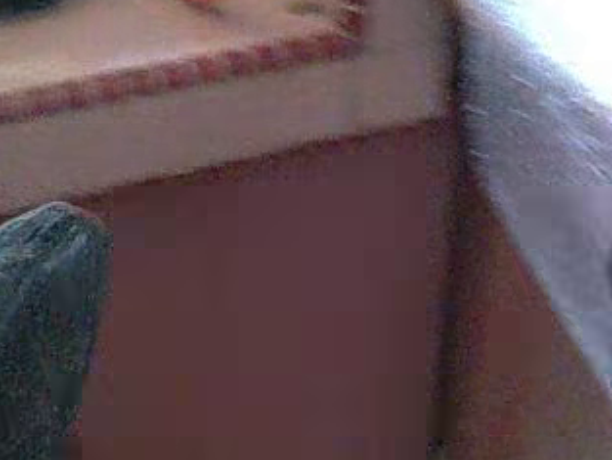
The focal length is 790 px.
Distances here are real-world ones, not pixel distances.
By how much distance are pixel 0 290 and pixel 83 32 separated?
46.7cm

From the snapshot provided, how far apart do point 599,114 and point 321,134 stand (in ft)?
0.77

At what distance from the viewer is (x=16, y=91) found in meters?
0.45

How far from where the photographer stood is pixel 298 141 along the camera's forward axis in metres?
0.52

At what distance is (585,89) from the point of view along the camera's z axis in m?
0.32

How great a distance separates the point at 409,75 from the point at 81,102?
0.686ft

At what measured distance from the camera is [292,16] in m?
0.52

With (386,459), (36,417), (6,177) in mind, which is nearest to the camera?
(36,417)

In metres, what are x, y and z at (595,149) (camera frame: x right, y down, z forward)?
(0.120, -0.034, 0.328)

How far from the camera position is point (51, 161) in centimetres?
46.5

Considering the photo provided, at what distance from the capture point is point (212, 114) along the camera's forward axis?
485 mm

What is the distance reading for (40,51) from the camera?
0.48m

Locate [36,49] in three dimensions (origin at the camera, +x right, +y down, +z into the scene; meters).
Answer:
(-0.169, -0.113, 0.487)

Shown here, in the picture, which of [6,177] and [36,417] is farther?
[6,177]

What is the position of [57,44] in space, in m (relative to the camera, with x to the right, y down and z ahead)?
(-0.158, -0.118, 0.494)

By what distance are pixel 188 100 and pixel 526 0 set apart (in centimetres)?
21.4

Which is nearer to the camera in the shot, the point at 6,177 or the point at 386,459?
the point at 6,177

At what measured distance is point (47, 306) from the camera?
3.10 inches

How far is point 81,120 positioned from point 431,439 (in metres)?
0.59

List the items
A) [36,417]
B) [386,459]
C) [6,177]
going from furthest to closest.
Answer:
[386,459], [6,177], [36,417]

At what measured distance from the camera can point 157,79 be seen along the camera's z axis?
466 millimetres

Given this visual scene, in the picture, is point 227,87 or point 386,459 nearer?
point 227,87

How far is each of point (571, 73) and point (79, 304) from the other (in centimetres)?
27.9
